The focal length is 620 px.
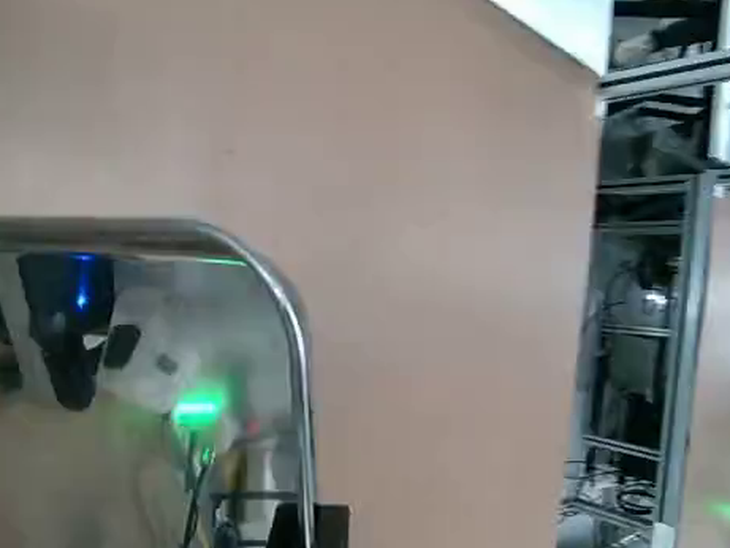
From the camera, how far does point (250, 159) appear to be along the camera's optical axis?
0.620 m

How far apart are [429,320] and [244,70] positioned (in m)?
0.395

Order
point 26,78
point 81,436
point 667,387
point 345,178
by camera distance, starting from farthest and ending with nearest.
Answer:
point 667,387
point 345,178
point 26,78
point 81,436

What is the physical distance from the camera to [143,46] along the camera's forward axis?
1.774 feet

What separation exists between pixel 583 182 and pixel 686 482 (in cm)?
93.7

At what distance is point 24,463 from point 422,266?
24.75 inches

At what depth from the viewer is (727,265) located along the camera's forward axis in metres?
1.689

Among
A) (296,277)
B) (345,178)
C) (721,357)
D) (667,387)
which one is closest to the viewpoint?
(296,277)

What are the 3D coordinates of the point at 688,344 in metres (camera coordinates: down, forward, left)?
(0.182, 1.576, -0.828)

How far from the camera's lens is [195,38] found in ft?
1.885

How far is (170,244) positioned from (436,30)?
74.0 centimetres

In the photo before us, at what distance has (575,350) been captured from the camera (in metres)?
1.113

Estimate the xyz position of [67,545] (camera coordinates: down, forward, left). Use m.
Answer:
(0.098, 0.212, 0.108)

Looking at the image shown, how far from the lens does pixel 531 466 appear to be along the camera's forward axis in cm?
102.5

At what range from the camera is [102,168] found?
51.6 cm

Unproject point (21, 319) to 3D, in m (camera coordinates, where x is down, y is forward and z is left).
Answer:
(0.015, 0.200, 0.115)

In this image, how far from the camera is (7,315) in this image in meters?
0.202

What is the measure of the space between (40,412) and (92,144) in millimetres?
356

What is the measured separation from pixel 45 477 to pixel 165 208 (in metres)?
0.373

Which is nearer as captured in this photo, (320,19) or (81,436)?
(81,436)

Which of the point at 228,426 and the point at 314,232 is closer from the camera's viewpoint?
the point at 228,426

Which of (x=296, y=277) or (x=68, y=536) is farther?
(x=296, y=277)

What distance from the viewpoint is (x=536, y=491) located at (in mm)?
1037
